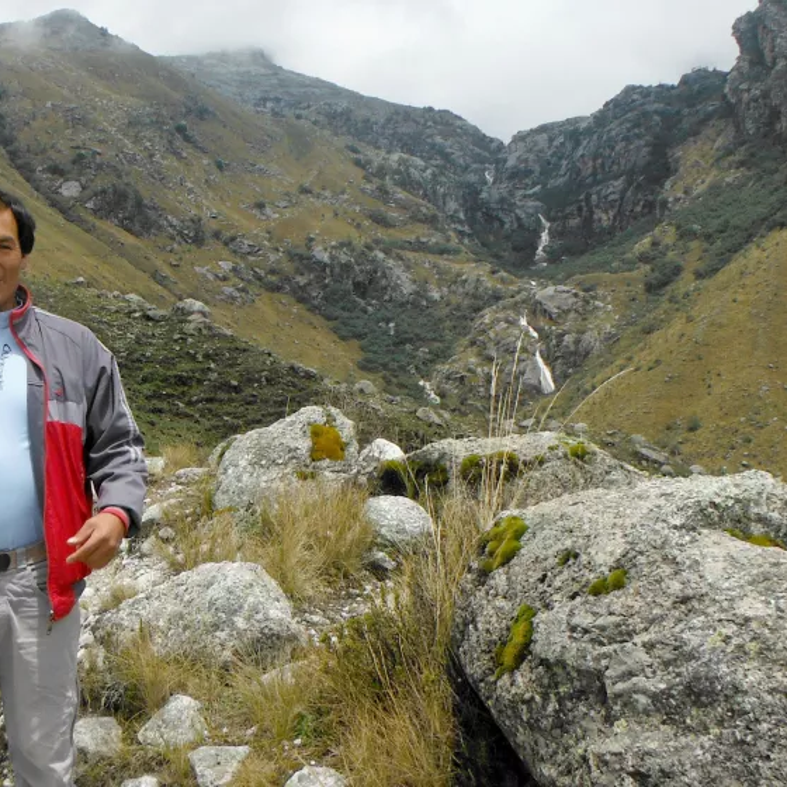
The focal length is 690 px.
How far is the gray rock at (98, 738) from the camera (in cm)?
315.8
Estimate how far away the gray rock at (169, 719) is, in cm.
320.3
